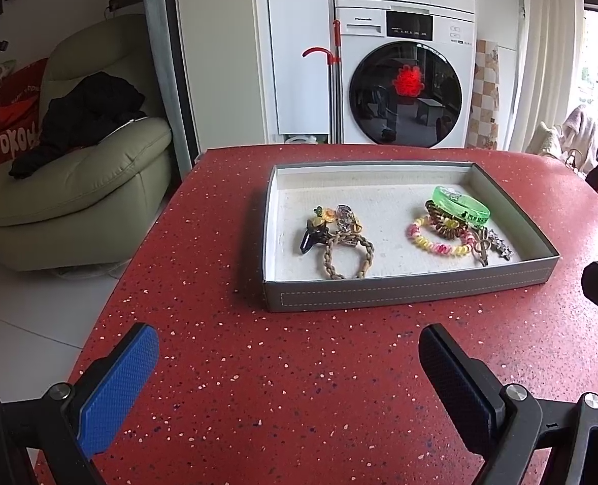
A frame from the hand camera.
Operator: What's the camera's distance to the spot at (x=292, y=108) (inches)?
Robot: 49.8 inches from the camera.
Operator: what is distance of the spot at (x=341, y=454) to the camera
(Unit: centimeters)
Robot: Depth: 16.2 centimeters.
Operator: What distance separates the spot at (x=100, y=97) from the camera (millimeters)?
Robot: It's about 952 millimeters away.
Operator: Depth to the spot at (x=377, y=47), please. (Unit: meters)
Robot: About 1.036 meters.
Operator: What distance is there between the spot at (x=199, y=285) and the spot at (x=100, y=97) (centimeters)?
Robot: It's about 113.0 centimeters.
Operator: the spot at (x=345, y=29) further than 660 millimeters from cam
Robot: Yep
